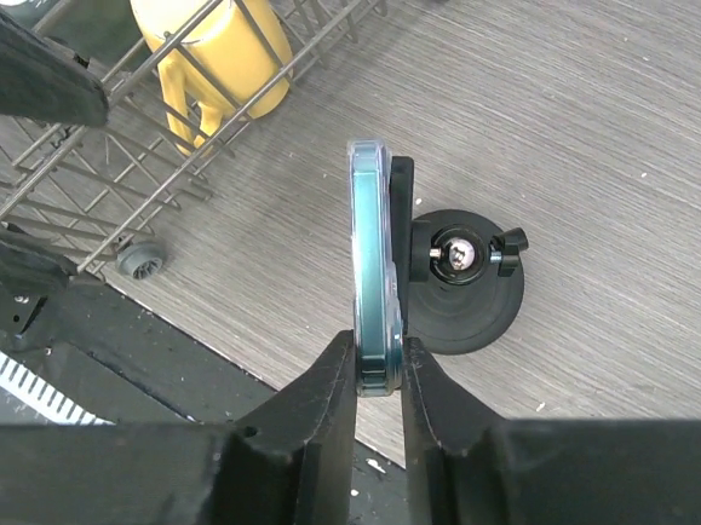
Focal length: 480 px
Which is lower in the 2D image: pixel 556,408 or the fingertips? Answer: Pixel 556,408.
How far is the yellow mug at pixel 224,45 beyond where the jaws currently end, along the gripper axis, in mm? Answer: 191 millimeters.
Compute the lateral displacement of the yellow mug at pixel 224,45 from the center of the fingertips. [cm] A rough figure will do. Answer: Left 9 centimeters.
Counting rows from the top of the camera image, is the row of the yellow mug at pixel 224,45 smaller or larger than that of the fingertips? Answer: Smaller.
